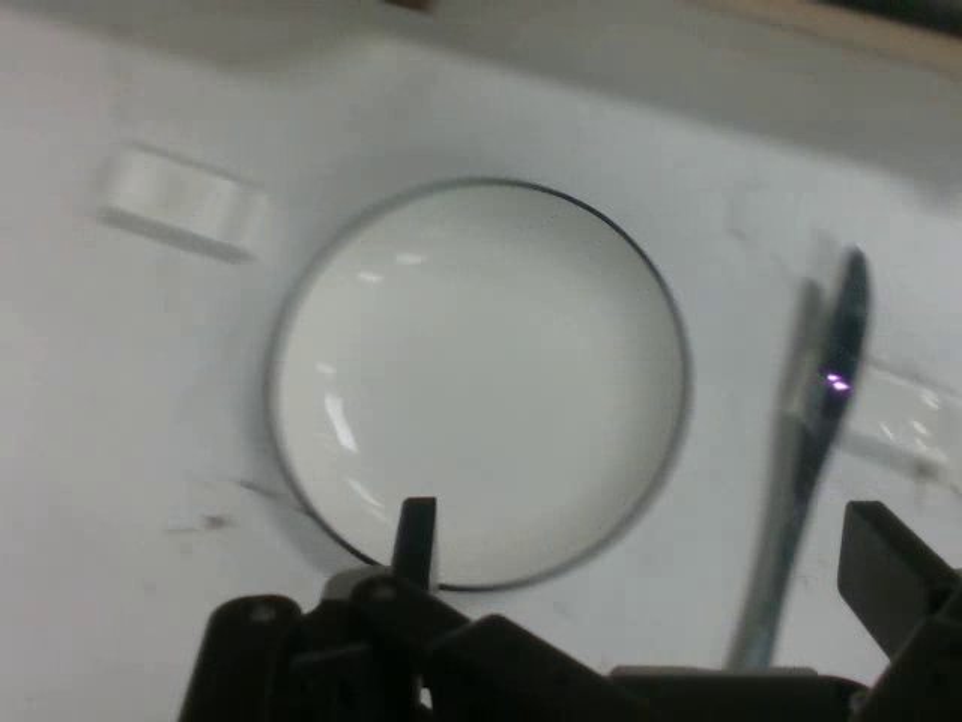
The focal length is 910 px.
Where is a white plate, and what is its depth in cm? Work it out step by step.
Location: (483, 357)
Opposite edges: (287, 318), (672, 446)
Apparent size = sqrt((672 - 287)**2 + (446 - 318)**2) = 406 px
Real size ~ 18.7 cm
Depth = focal length * real size / apparent size = 910 * 18.7 / 406 = 41.9 cm
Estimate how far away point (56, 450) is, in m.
0.431
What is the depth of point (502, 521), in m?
0.416
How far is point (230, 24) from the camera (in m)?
0.457
